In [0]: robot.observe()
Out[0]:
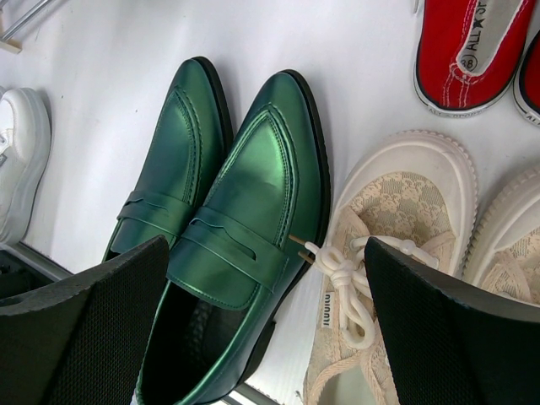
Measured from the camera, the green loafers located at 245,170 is 10.4 inches away.
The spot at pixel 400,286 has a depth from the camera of 4.2 inches.
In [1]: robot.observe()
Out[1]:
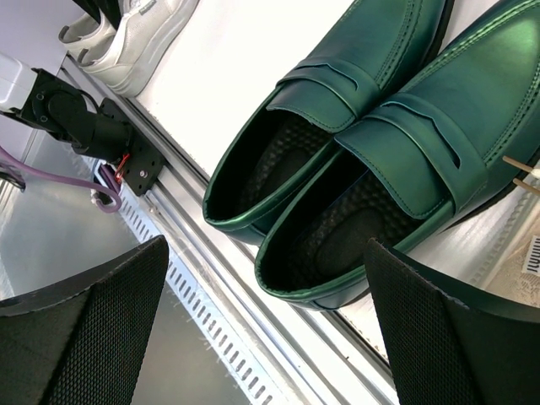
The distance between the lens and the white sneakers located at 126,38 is 17.4 inches.
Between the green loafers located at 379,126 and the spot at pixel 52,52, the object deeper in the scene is the spot at pixel 52,52.
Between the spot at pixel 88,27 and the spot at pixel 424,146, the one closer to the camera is the spot at pixel 424,146.
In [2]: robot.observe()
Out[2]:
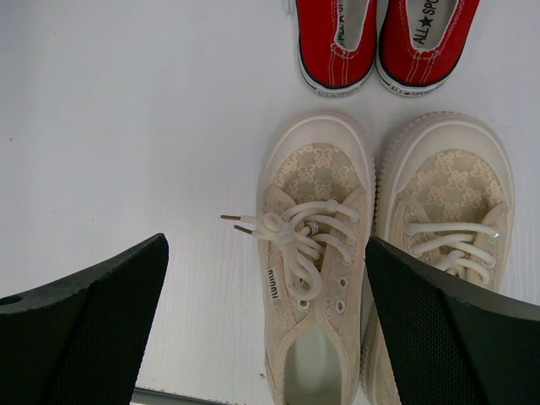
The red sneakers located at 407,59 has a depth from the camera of 8.8 inches.
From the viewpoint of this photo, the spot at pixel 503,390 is 2.6 inches away.
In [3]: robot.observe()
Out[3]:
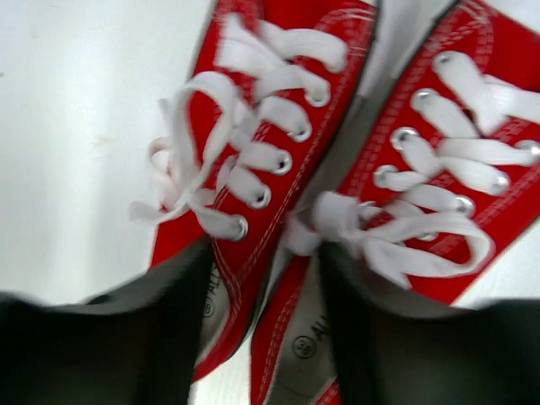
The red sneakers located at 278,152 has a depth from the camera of 5.0 inches.
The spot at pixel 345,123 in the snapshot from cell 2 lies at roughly 9.6 inches from the camera.
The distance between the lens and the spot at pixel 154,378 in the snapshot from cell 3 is 3.0 inches.
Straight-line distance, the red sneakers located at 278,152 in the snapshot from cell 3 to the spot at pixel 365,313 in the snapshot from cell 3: 2.7 inches.
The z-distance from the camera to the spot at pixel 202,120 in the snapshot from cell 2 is 12.3 inches.
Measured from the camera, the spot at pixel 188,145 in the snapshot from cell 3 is 5.4 inches away.
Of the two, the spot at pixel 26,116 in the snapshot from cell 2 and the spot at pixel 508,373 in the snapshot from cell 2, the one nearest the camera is the spot at pixel 508,373 in the snapshot from cell 2.
